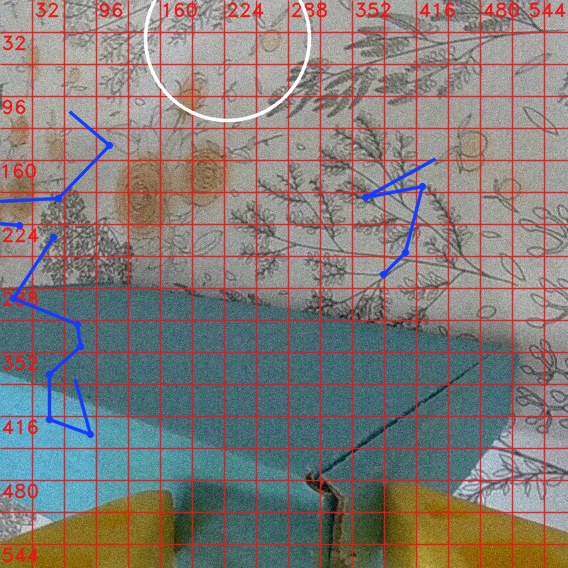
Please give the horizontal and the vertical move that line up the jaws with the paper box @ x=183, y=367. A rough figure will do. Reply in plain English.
Centering the claw on the paper box @ x=183, y=367 means moving it 2 cm to the left and 0 cm up.
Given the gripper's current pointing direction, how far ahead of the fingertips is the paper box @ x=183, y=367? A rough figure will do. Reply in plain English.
For the fingertips to be even with the paper box @ x=183, y=367, the arm must advance 4 cm.
